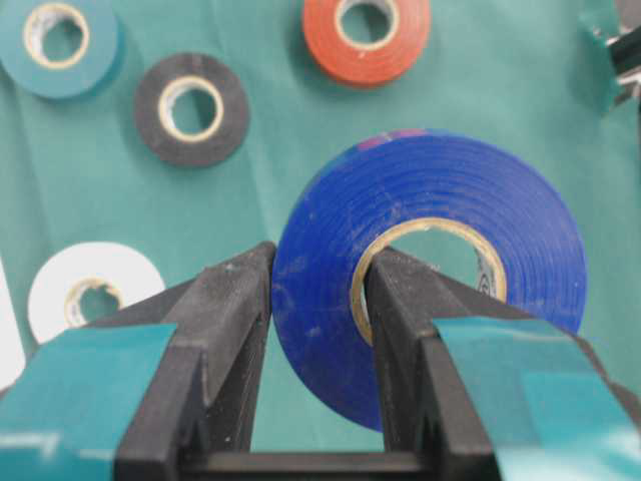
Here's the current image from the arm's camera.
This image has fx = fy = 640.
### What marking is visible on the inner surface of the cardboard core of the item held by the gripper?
There is dark printed lettering on the inner surface of the core.

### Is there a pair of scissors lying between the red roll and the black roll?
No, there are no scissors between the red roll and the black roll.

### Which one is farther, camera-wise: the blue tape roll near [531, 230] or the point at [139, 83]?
the point at [139, 83]

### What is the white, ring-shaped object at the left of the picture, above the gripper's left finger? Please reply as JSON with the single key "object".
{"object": "roll of tape"}

